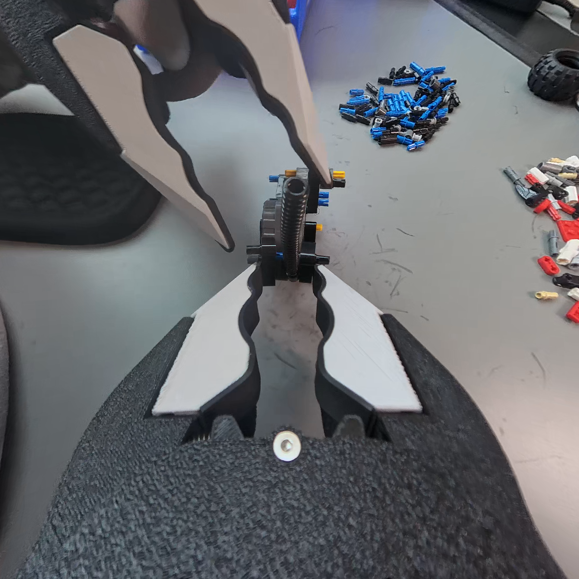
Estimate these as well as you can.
Seen from the camera, the spot at (124, 175) lies at a depth of 19.4 cm.
The spot at (432, 163) sits 22.9 cm from the camera.
A string stretched from the spot at (93, 328) to the spot at (432, 163) would measure 31.2 cm.
Seen from the camera, of the spot at (358, 36) and the spot at (347, 519) the further one is the spot at (358, 36).
Taking depth into account, the spot at (199, 37) and the spot at (347, 519) are 19.2 cm apart.
The real-world distance between the spot at (124, 175) and the spot at (358, 36) is approximately 34.3 cm.
